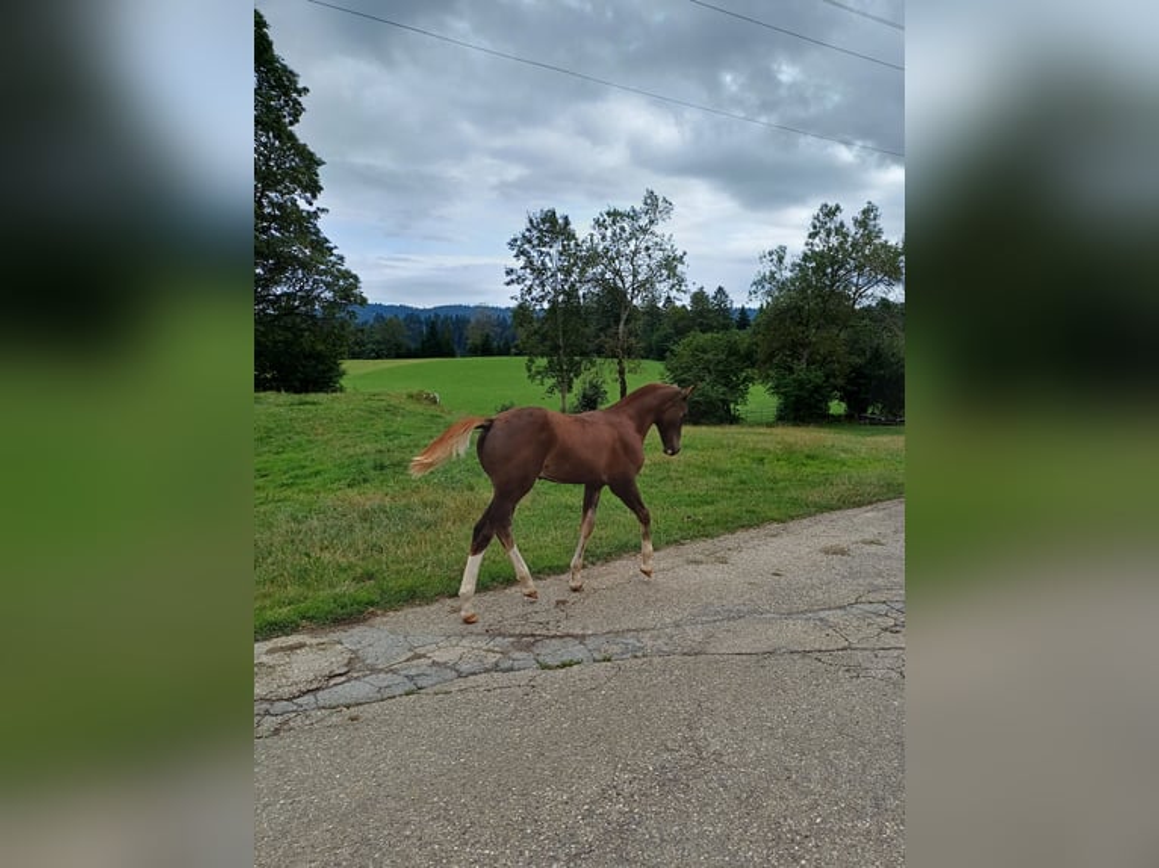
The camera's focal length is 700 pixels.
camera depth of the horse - 3.9 m
